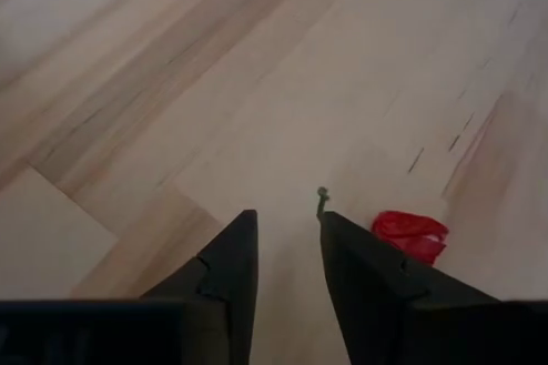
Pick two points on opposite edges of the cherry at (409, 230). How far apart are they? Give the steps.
Physical size ≈ 2.6 cm
Opposite edges: (378, 213), (443, 249)
Size in the image = √((443 − 378)² + (249 − 213)²) = 74 px
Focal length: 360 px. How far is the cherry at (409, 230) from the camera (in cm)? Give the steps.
Distance from the camera = focal length × physical size ÷ size in the image = 360 × 2.6 ÷ 74 = 12.6 cm
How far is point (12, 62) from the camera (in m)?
0.135
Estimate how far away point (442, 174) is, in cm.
15.2
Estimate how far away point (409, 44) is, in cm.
17.4
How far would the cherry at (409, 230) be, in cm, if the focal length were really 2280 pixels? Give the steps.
Distance from the camera = focal length × physical size ÷ size in the image = 2280 × 2.6 ÷ 74 = 80.1 cm
